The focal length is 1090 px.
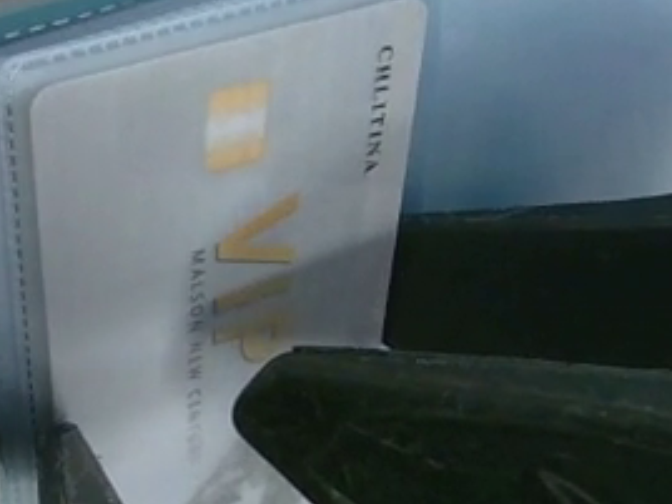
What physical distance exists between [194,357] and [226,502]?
32 mm

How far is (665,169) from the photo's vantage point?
7.80 inches

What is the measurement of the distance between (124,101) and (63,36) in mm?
10

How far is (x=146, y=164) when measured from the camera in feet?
0.437

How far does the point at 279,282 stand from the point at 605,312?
0.046 m

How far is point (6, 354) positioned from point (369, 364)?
1.81 inches

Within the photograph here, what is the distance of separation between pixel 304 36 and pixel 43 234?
0.133 feet

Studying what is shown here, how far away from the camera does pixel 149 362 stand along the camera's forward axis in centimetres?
14.8

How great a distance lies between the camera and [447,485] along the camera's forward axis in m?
0.132

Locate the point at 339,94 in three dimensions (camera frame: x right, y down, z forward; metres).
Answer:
(0.000, -0.020, 0.147)

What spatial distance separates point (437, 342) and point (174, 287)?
0.156 ft

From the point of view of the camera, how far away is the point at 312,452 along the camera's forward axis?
0.136 metres

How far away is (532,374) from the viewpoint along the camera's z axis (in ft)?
0.423

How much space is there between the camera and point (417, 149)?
165 mm

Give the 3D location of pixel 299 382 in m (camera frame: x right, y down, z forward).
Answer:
(-0.005, 0.016, 0.133)

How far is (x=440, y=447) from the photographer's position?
13.0 cm

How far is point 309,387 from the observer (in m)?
0.133

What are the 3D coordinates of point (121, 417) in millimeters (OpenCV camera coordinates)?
(-30, 23, 149)
